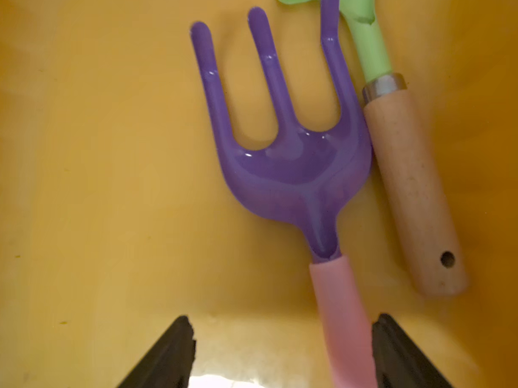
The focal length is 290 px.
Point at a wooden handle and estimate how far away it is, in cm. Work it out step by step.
Position in the image: (425, 227)
Opposite edges: (387, 194), (439, 179)
Size in pixels = sqrt((439 - 387)**2 + (194 - 179)**2) = 54 px
Physical size ~ 2.2 cm
Depth = focal length * physical size / size in pixels = 290 * 2.2 / 54 = 11.8 cm
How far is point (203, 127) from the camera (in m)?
0.141
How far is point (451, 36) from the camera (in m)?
0.138
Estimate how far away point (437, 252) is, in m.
0.115
